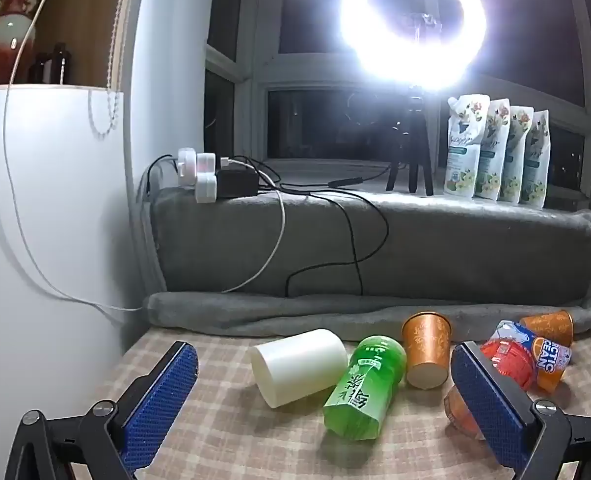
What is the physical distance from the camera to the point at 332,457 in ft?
0.771

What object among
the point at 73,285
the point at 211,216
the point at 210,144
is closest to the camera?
the point at 73,285

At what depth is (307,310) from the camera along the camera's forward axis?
1.423 ft

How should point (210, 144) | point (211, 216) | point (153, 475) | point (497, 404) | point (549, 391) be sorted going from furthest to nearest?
point (210, 144) > point (211, 216) > point (549, 391) > point (153, 475) > point (497, 404)

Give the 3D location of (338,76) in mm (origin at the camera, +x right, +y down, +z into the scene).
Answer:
(148, -620, 1020)

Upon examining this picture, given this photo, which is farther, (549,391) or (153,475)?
(549,391)

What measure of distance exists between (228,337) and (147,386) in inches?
14.61

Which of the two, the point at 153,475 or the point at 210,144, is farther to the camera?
the point at 210,144

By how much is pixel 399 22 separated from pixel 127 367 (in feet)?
2.294

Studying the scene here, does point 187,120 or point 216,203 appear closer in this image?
point 216,203

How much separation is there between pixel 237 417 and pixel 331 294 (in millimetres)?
234

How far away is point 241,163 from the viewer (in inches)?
18.80

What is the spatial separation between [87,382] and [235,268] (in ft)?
0.999

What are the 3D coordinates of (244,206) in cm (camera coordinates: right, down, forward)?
(-7.5, -4.9, 43.8)

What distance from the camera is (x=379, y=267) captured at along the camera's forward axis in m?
0.431

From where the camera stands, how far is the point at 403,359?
31.0cm

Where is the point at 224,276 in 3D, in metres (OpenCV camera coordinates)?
(-0.114, 0.057, 0.474)

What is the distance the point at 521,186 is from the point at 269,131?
0.935m

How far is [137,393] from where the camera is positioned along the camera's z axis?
73mm

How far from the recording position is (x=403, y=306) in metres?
0.420

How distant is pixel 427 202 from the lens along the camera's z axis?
412 mm

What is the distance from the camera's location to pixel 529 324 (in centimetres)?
33.0

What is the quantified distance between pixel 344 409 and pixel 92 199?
43.1 centimetres
